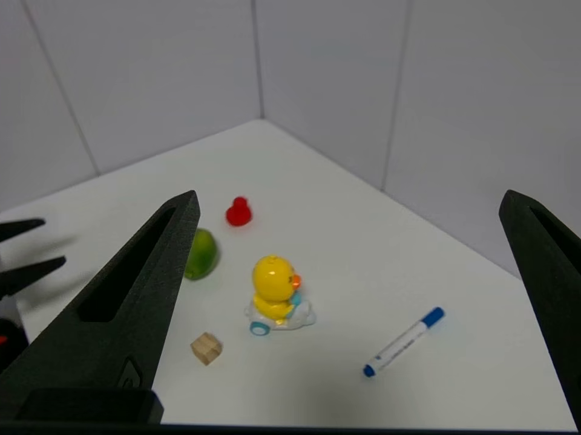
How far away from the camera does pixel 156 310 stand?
8.9 cm

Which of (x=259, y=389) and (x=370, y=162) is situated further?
(x=370, y=162)

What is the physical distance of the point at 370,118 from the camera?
675 mm

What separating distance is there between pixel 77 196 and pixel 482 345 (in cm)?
73.5

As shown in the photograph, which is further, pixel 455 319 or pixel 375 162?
pixel 375 162

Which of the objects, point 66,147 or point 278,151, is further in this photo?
point 278,151

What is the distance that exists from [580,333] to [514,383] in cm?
47.7

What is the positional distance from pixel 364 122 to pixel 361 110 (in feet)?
0.08

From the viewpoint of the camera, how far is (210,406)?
45.7cm

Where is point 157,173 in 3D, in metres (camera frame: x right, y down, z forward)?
(-0.267, -0.090, 0.813)

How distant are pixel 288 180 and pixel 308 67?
0.22 metres

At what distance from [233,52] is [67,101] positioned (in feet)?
1.09

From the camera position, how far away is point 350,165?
0.79 meters

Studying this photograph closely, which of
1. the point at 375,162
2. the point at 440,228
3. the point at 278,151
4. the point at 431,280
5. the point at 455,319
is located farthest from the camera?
the point at 278,151

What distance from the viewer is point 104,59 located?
2.284 feet

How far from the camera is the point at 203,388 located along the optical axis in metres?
0.47

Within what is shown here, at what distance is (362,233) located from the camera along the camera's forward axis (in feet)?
2.18

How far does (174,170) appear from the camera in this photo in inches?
32.24

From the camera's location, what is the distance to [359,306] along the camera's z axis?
0.55 meters

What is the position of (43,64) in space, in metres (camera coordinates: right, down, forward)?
(-0.392, -0.244, 0.647)

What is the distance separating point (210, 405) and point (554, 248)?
1.495 ft

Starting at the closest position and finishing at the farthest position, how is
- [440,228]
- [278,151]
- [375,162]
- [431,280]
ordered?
[431,280] < [440,228] < [375,162] < [278,151]

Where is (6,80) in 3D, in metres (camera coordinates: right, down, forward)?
(-0.436, -0.212, 0.629)
